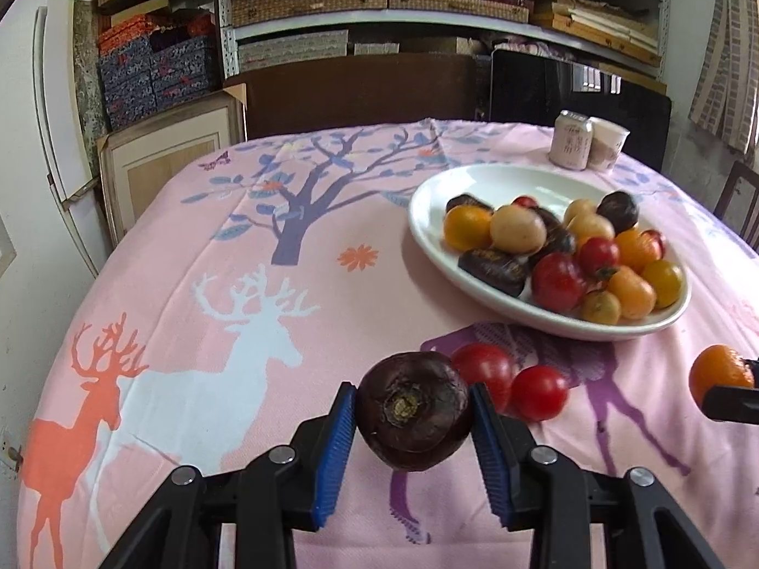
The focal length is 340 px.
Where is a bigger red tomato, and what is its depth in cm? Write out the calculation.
Location: (487, 364)
Edge pixels: (463, 346), (510, 389)
Apparent span = √((510 − 463)² + (389 − 346)²) = 64 px
Physical span ≈ 3.2 cm
Distance = focal length × physical span / apparent span = 340 × 3.2 / 64 = 17.0 cm
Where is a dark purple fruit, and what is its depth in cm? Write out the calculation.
Location: (411, 401)
Edge pixels: (381, 361), (446, 458)
Apparent span = √((446 − 381)² + (458 − 361)²) = 117 px
Physical span ≈ 4.1 cm
Distance = focal length × physical span / apparent span = 340 × 4.1 / 117 = 11.9 cm
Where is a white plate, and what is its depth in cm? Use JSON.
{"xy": [493, 184], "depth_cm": 34.0}
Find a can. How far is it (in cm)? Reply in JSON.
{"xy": [573, 129], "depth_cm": 42.4}
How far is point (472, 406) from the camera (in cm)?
11.3
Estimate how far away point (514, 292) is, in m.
0.21
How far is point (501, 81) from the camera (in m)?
0.95
